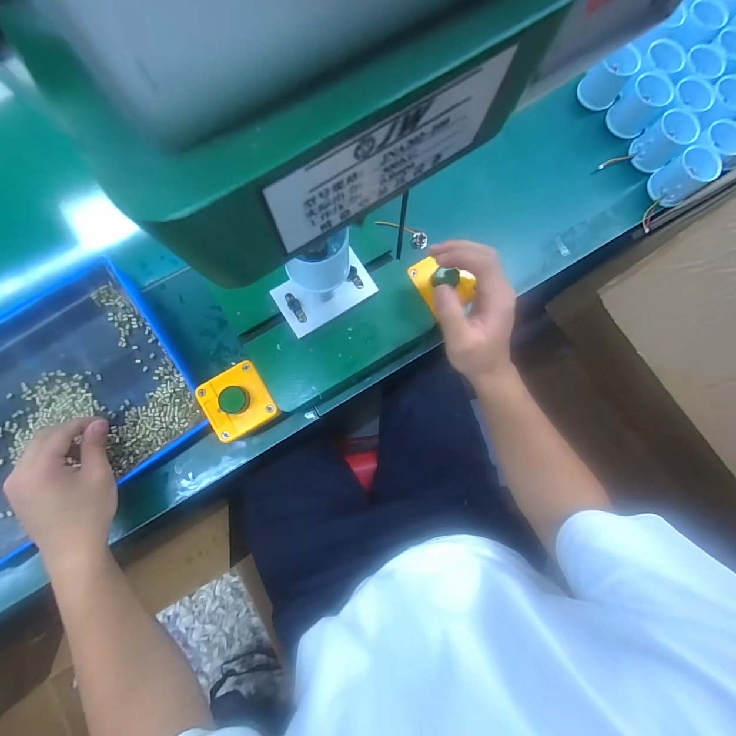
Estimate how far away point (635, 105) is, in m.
0.444
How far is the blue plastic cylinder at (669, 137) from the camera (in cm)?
46.1
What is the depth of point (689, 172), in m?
0.427
